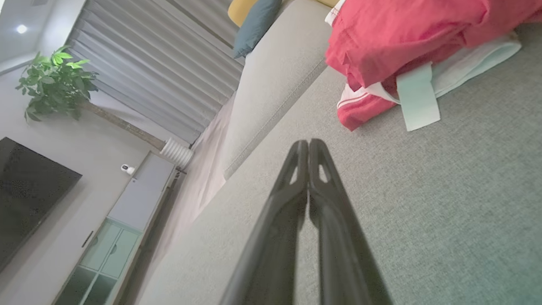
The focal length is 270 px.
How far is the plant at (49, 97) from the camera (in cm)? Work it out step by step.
Physical size ~ 76.2 cm
Edges: (34, 120), (74, 61)
Size in pixels = sqrt((74 - 34)**2 + (120 - 61)**2) = 71 px
Distance from the camera = focal length * physical size / size in pixels = 270 * 76.2 / 71 = 289.8 cm
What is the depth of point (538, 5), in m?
0.151
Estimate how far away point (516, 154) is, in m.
0.146
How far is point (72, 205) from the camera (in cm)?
240.6
